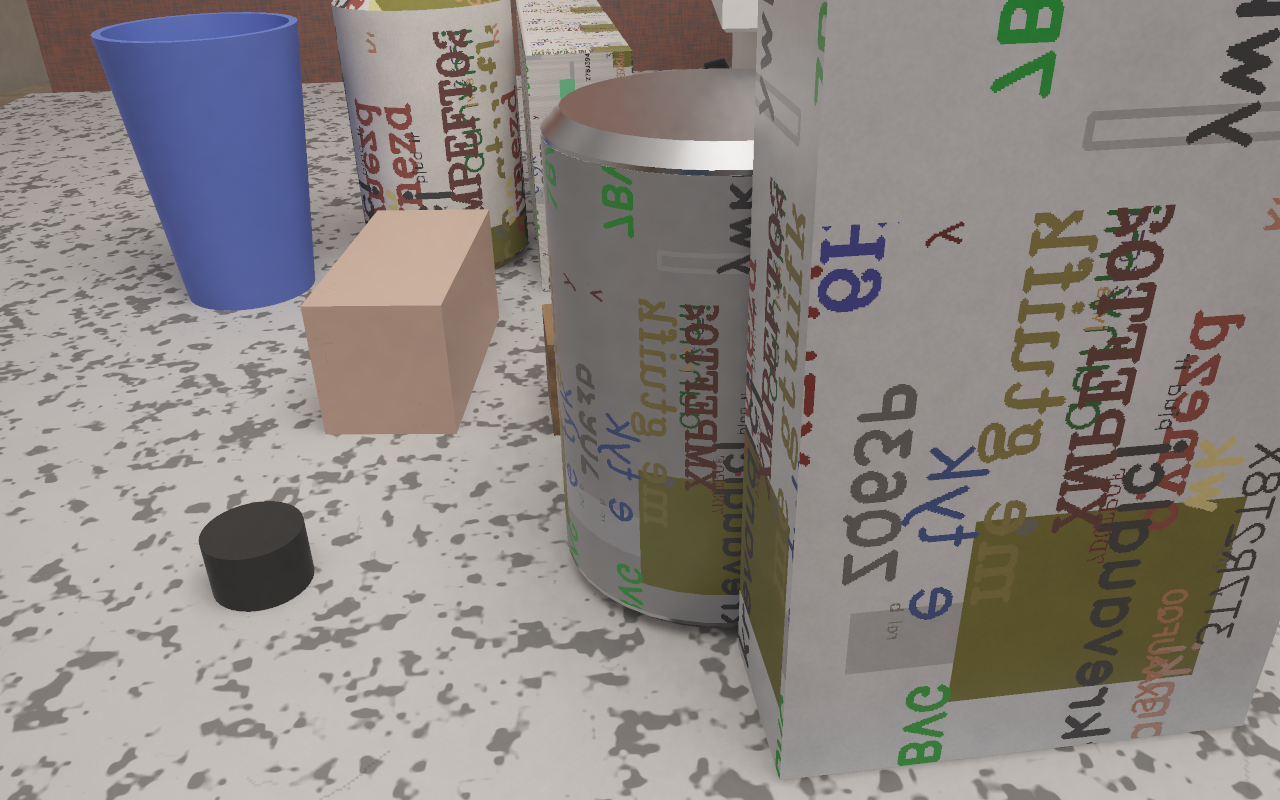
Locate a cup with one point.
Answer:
(220, 148)

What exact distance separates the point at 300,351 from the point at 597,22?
0.183 m

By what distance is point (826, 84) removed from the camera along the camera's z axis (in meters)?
0.132

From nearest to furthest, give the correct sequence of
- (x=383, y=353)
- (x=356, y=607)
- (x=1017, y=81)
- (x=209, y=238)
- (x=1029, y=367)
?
(x=1017, y=81) < (x=1029, y=367) < (x=356, y=607) < (x=383, y=353) < (x=209, y=238)

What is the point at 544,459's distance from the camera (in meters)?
0.297

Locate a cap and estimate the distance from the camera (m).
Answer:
(257, 556), 0.234 m

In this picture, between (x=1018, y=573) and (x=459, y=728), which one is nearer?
(x=1018, y=573)

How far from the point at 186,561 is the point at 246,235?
0.166 metres

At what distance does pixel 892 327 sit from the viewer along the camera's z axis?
0.150 meters

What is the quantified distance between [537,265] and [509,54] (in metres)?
0.085

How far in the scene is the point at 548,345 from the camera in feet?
0.966

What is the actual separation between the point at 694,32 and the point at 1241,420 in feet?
2.479

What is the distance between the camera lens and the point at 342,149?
61.1cm

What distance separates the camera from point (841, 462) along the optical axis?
0.160m

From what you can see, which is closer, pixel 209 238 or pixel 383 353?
pixel 383 353

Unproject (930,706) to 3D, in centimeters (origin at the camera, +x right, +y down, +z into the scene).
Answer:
(5.3, 5.6, 18.9)

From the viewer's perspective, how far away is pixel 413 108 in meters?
0.384

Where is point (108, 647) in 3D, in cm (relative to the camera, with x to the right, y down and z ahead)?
(-11.9, 5.6, 23.0)

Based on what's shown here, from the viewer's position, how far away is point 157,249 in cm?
46.3
